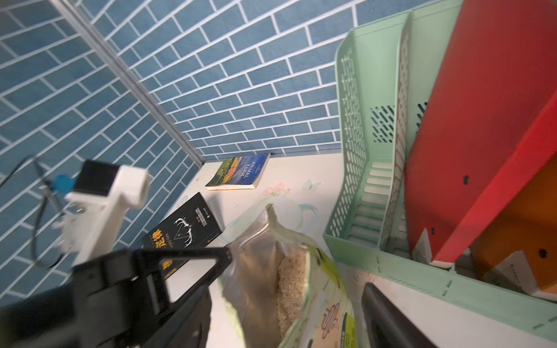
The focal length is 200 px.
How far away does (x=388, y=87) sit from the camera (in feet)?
1.143

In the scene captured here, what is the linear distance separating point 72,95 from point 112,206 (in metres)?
0.666

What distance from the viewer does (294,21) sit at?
390 mm

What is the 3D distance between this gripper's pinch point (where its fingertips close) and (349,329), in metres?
0.204

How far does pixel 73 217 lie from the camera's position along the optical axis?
0.504 ft

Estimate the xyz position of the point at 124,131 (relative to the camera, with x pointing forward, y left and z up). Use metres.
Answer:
(0.673, 0.540, 0.157)

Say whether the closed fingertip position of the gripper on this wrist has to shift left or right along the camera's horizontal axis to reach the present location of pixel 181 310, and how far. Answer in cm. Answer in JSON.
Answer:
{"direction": "left", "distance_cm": 4.0}

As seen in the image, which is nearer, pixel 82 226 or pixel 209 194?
pixel 82 226

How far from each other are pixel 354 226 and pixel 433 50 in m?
0.302

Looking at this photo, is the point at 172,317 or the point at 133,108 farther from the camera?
the point at 133,108

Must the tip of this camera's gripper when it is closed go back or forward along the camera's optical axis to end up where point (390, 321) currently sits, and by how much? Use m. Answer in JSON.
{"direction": "back", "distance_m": 0.026}

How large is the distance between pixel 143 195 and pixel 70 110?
2.125ft

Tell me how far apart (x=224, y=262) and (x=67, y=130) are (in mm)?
702

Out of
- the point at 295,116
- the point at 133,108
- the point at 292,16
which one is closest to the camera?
the point at 292,16

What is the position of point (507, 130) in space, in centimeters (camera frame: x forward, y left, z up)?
(12.4, -14.4, 3.0)

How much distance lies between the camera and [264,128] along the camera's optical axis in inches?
25.36

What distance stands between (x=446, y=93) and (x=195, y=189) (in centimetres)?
76.1

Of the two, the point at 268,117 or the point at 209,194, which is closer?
the point at 268,117

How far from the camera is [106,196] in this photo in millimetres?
158

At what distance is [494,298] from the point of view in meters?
0.210

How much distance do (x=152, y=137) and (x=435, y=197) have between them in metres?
0.869

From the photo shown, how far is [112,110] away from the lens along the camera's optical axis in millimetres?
643

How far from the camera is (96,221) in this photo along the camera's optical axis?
0.153 meters

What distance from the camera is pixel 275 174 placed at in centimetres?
62.3

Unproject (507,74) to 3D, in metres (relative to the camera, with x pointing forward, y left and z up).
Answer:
(0.132, -0.153, 0.067)

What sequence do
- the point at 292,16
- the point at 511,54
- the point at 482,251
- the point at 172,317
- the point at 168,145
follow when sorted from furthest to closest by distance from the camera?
the point at 168,145, the point at 292,16, the point at 482,251, the point at 511,54, the point at 172,317

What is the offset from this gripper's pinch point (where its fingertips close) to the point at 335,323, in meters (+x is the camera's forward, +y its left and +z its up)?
(0.110, -0.056, -0.089)
